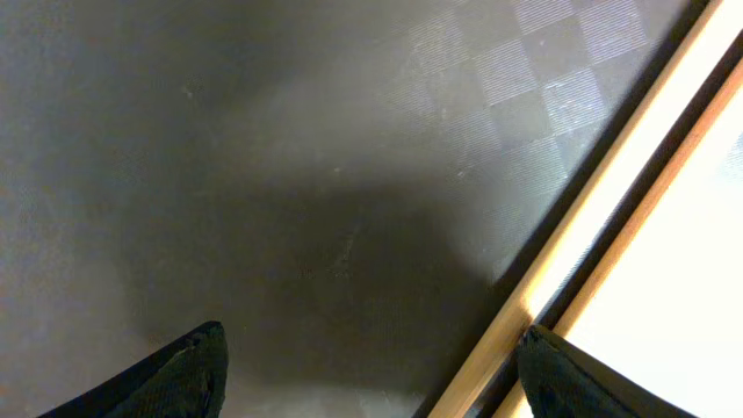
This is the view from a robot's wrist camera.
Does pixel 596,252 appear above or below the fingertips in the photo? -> above
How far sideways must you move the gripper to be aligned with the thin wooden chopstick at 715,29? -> right by 7.6 centimetres
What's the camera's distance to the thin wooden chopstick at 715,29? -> 8.2 centimetres
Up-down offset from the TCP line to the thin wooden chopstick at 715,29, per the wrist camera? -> up by 7.1 centimetres
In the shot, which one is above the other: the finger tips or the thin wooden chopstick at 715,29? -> the thin wooden chopstick at 715,29
